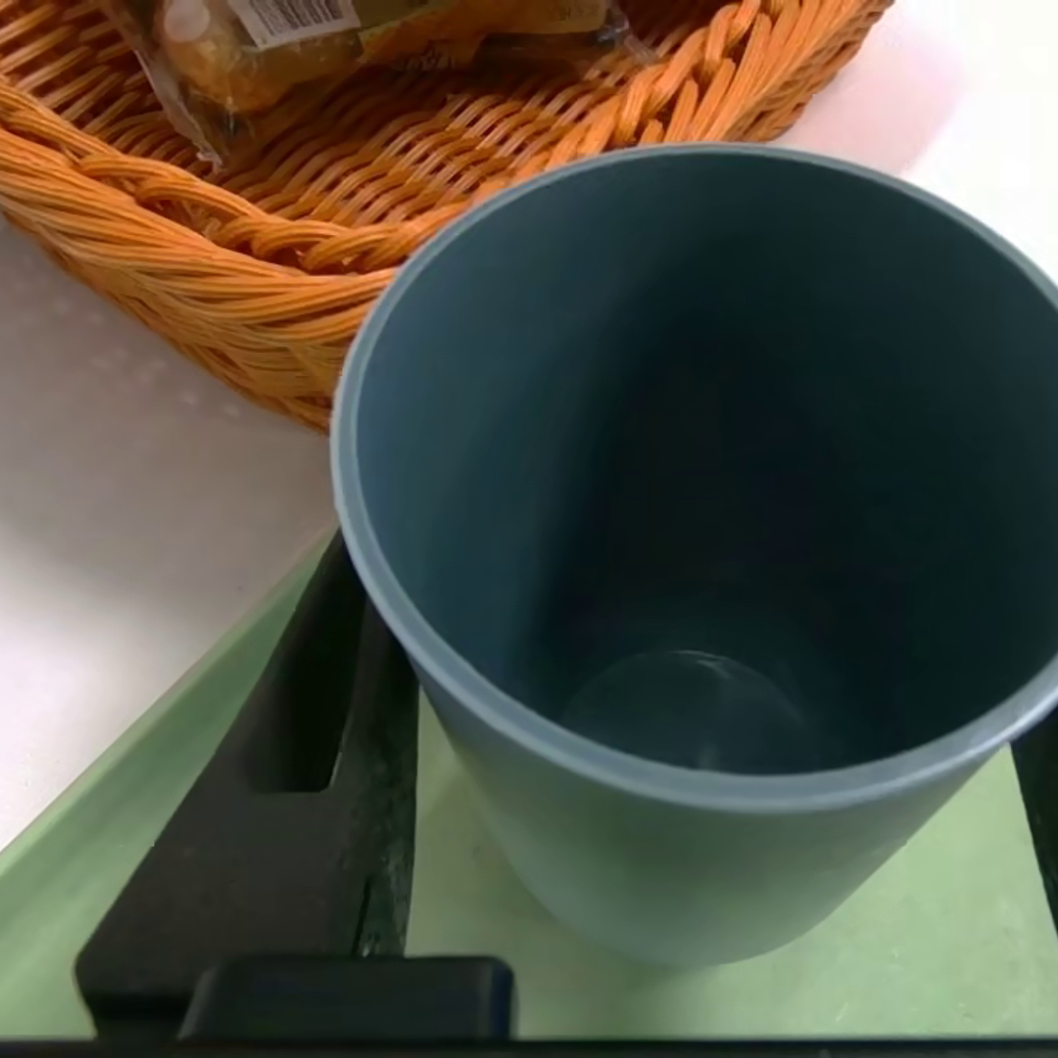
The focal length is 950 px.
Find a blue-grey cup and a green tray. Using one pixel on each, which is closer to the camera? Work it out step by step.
Blue-grey cup: pixel (738, 445), depth ≈ 13.5 cm
Green tray: pixel (927, 960), depth ≈ 16.4 cm
Depths: 13.5 < 16.4
Answer: blue-grey cup
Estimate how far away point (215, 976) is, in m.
0.064
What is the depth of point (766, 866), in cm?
8.2
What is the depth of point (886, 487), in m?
0.124
